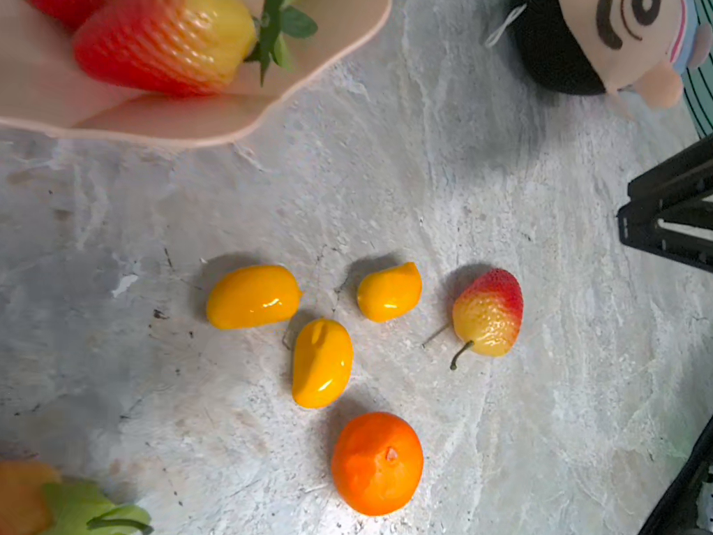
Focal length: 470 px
> Does the tangerine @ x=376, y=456 need to move down or up in the image so that it reaches the black-haired plush doll?
up
> Going by the photo, to move the black-haired plush doll to where the tangerine is, would you go right or left?
left
> I'm curious, is the tangerine wider than 2.3 centimetres? (Y/N)
Y
